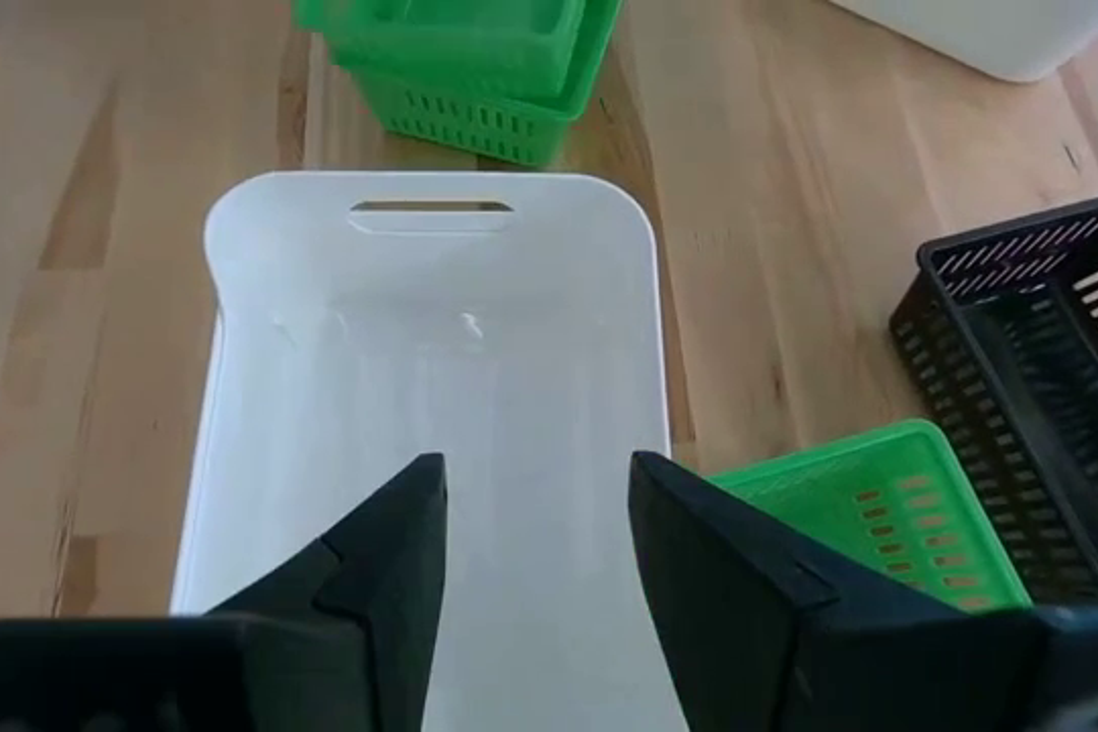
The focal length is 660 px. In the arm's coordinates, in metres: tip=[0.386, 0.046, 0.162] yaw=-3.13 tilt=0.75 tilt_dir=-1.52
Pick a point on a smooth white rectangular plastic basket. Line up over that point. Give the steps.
Smooth white rectangular plastic basket: at (428, 407)
Going straight down, the gripper lands at: (519, 571)
Offset right in the image ≈ -0.038 m
Offset up in the image ≈ 0.067 m
Image right, in the arm's axes = (cos(yaw), sin(yaw)) = (cos(-3.13), sin(-3.13)) = (-1.000, -0.012)
Image up, in the arm's axes = (-sin(yaw), cos(yaw)) = (0.012, -1.000)
Move = offset right · image right + offset up · image up = -0.038 · (-1.000, -0.012) + 0.067 · (0.012, -1.000) = (0.039, -0.067) m
Goal = tip + move = (0.386, 0.046) + (0.039, -0.067) = (0.425, -0.021) m
Distance to move = √(0.039² + (-0.067)²) = 0.078 m
Lined up already (within 0.02 m)? 0.078 ≥ 0.02, so no
